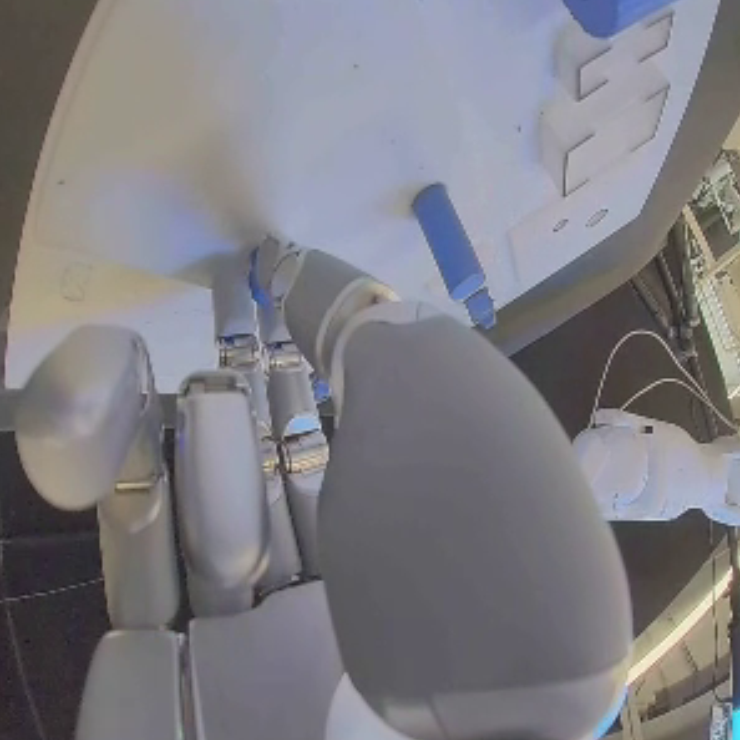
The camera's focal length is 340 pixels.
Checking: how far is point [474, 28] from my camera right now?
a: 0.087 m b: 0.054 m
a
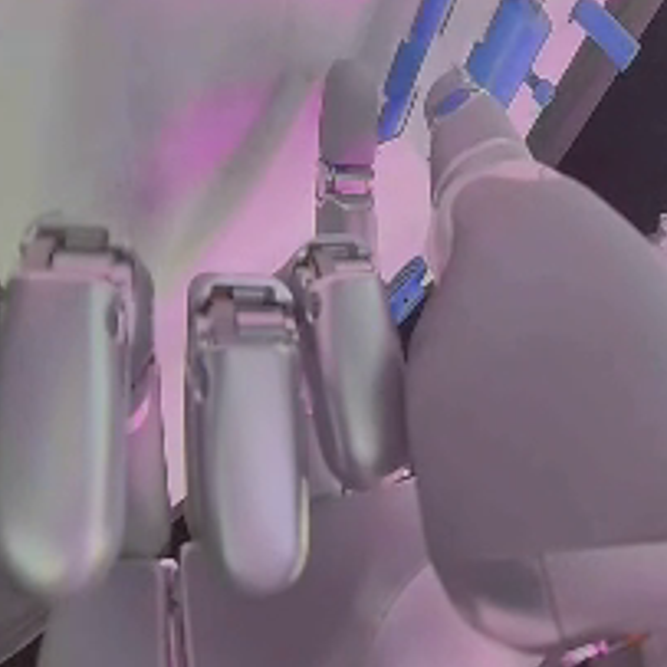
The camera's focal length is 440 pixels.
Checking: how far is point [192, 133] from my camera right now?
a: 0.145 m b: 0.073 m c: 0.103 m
c
